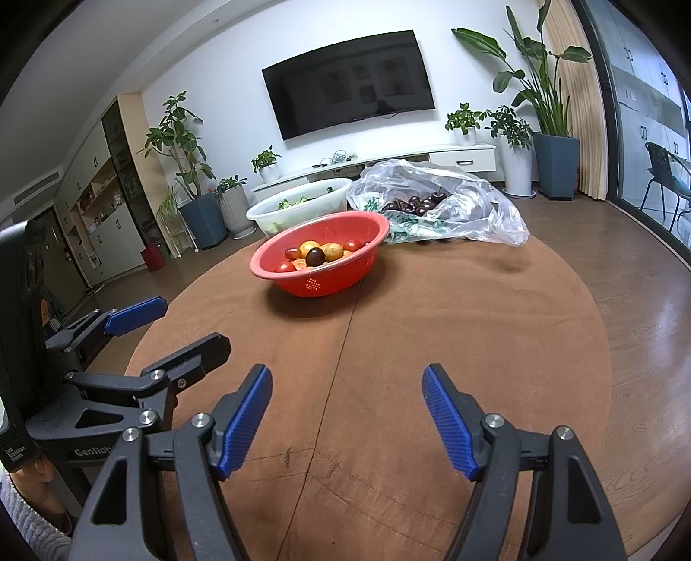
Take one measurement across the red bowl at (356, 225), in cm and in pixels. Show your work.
Real span ≈ 15.6 cm
Edge pixels: (264, 278), (388, 232)
Apparent span = √((388 - 264)² + (278 - 232)²) = 132 px
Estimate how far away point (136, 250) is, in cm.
276.0
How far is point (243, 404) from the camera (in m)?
0.083
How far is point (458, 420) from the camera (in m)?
0.074
